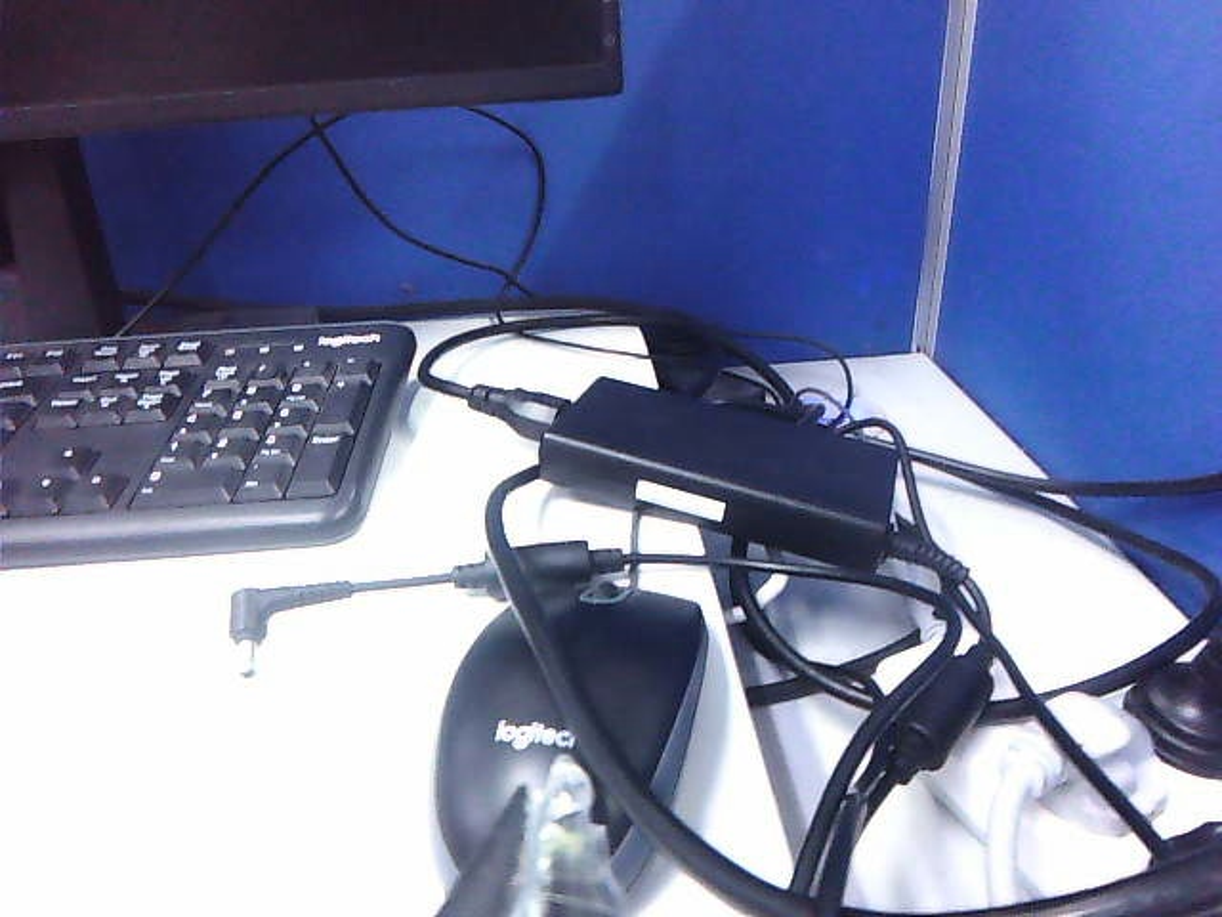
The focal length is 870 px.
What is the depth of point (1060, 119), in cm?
42.1
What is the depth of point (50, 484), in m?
0.33
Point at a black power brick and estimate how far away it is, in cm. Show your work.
Location: (799, 488)
Edge pixels: (553, 423), (891, 512)
Apparent size = sqrt((891 - 553)^2 + (512 - 423)^2) = 350 px
Actual size ≈ 12.8 cm
Distance from the camera = focal length * actual size / apparent size = 870 * 12.8 / 350 = 31.8 cm
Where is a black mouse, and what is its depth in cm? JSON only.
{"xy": [634, 644], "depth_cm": 21.6}
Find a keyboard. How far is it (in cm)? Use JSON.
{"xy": [210, 440], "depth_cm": 35.1}
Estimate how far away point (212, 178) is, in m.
0.51
